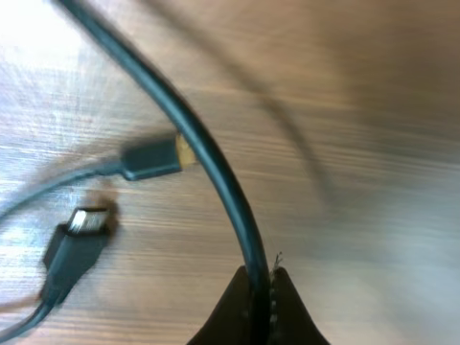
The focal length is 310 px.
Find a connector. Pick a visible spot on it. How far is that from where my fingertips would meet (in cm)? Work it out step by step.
Where the fingertips would meet: pixel (261, 283), depth ≈ 9.5 cm
Connector: pixel (79, 241), depth ≈ 15.0 cm
Forward = object depth - fingertip depth = 15.0 - 9.5 = 5.5 cm
Right of the fingertips ≈ -8.9 cm
Down from the fingertips ≈ -0.1 cm
Straight-line distance = √(forward² + right² + down²) = √(5.5² + (-8.9)² + (-0.1)²) = 10.5 cm
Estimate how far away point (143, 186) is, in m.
0.15
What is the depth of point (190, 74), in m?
0.14
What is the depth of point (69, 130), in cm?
13.6
